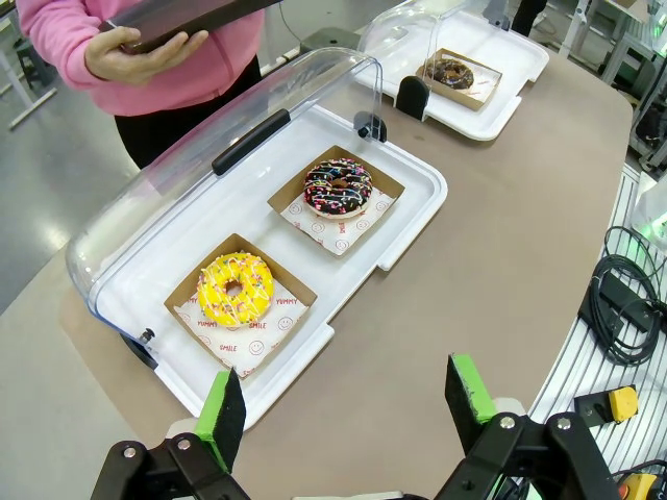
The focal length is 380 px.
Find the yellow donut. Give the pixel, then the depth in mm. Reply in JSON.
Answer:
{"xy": [237, 289], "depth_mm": 441}

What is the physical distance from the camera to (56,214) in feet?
5.329

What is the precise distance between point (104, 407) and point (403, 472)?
1.273 meters

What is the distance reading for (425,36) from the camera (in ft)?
1.738

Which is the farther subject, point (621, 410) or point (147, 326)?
point (621, 410)

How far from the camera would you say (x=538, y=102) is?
0.662 meters

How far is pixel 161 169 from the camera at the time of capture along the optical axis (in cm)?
33.4

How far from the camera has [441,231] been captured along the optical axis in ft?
1.683

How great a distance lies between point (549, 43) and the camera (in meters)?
2.341

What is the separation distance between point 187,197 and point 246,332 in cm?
19.3

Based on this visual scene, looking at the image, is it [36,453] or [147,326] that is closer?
[147,326]

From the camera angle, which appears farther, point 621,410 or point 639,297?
point 639,297

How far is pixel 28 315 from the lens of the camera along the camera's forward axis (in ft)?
4.259

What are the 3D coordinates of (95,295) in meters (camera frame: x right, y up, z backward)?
(-0.210, -0.035, -0.286)

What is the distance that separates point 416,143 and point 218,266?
0.370 meters

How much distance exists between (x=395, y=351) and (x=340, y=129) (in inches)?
13.94

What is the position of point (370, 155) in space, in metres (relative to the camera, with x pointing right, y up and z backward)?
(0.058, 0.154, -0.566)

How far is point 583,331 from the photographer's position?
0.585 m
